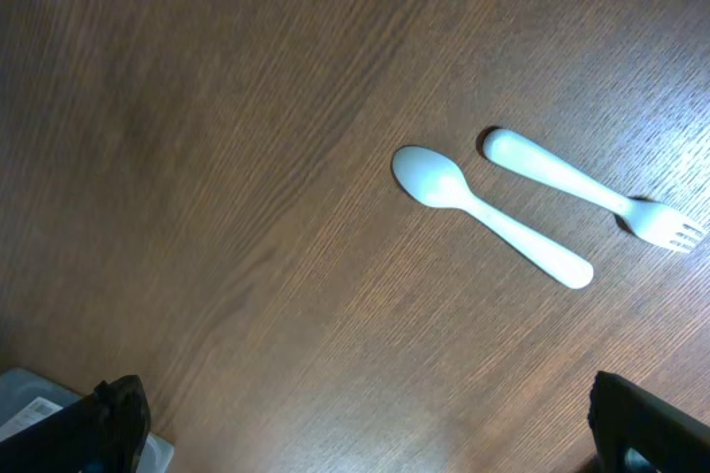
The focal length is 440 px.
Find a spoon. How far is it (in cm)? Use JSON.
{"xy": [429, 175], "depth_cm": 28.2}
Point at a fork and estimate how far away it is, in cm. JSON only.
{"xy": [662, 226], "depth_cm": 27.7}
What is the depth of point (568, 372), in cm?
33.3
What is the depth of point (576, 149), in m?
0.277
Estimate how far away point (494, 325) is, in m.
0.325
